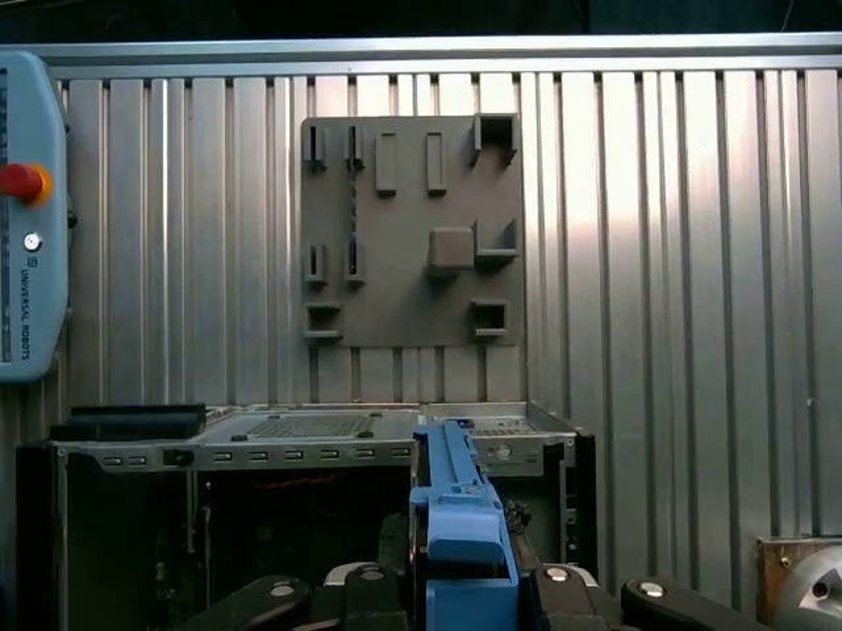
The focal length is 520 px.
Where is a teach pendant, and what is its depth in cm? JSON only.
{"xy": [26, 222], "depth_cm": 45.1}
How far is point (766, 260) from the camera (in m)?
0.495
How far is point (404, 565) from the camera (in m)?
0.124
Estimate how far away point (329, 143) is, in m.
0.488
